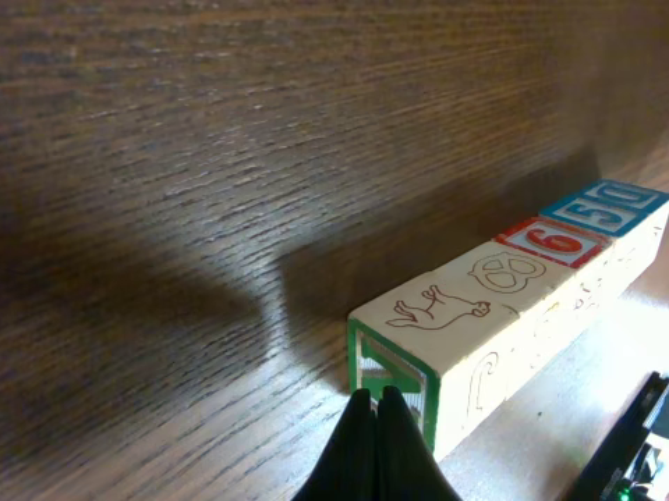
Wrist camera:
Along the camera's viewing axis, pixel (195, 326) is 3.4 inches out.
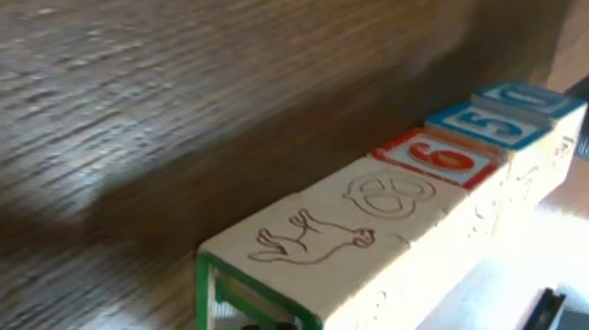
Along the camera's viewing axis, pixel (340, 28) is 4.8 inches out.
